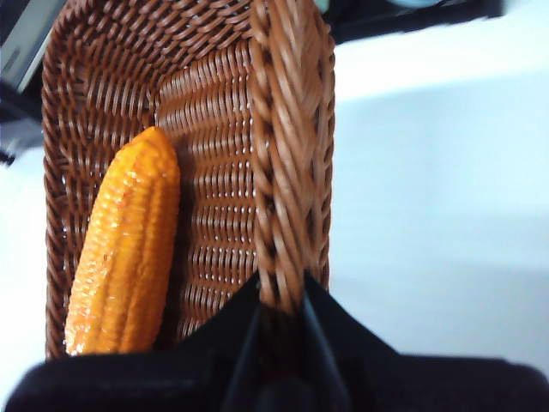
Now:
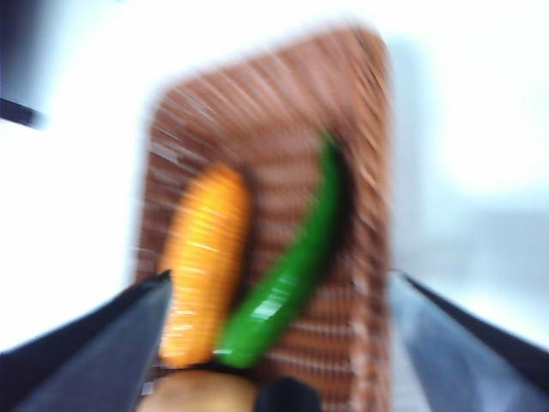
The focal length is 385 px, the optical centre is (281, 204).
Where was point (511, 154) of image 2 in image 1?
[505, 251]
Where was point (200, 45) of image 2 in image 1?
hidden
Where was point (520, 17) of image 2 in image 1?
[518, 153]
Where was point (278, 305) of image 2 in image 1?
hidden
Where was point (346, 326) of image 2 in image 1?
on the gripper
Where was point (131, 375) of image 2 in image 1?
on the gripper
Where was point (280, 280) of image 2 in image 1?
hidden
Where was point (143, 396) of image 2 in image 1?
on the gripper
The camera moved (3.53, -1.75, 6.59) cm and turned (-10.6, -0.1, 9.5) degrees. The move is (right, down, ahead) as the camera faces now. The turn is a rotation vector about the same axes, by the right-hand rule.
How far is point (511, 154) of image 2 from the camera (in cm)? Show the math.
Same point in image 1: (505, 251)
Lens distortion: small
Without the rotation = (505, 251) rotated by (10.6, 0.1, -9.5) degrees = (505, 142)
Shift in y = 142 - 154 = -12 px
Pixels from centre = 142 - 204 = -62 px
Depth = (focal length * move down - pixels from centre * move ahead) / shift = (385 * (-1.75) - (-62) * 6.59) / (-12) = (-673.75 - (-408.58)) / (-12) = -265.17 / (-12) = 22.1 cm
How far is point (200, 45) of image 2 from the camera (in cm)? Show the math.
Same point in image 1: hidden, so can't triangulate
Depth: about 37.7 cm
